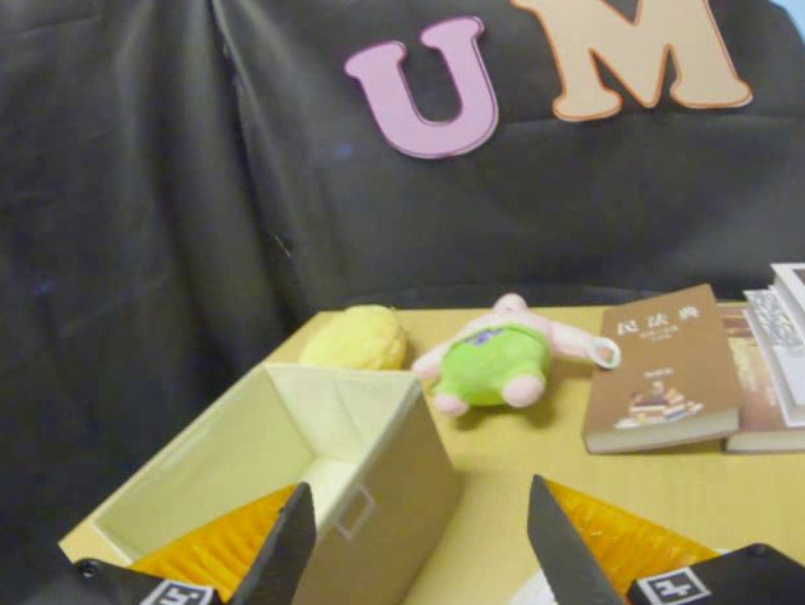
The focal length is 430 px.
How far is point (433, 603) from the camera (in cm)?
30.1
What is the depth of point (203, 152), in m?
0.87
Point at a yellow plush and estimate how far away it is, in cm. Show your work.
Position in the image: (357, 337)
Opposite edges: (307, 337), (407, 337)
Apparent size = 407 - 307 = 100 px
Physical size ~ 15.5 cm
Depth = focal length * physical size / apparent size = 430 * 15.5 / 100 = 66.7 cm
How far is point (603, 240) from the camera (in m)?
0.76
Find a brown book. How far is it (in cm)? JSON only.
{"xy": [662, 372], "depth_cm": 42.1}
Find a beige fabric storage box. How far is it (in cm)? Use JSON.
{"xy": [374, 517], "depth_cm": 27.2}
